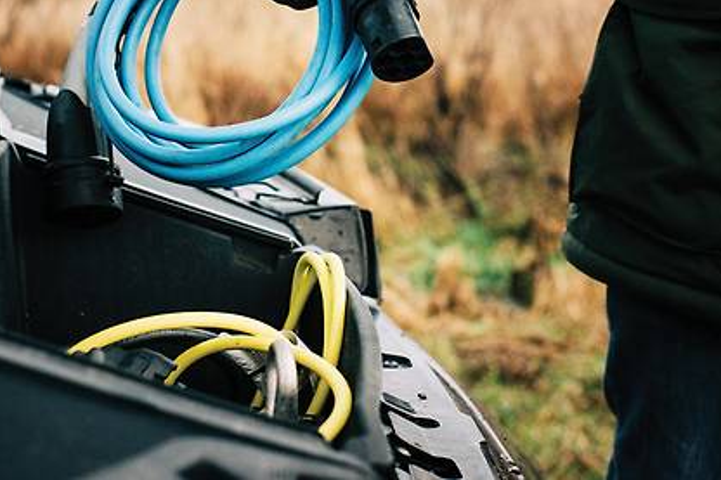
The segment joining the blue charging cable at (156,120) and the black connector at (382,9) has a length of 0.9 feet.
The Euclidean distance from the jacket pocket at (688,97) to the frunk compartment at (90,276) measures 1.9 feet.
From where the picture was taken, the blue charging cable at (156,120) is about 4.8 feet away.
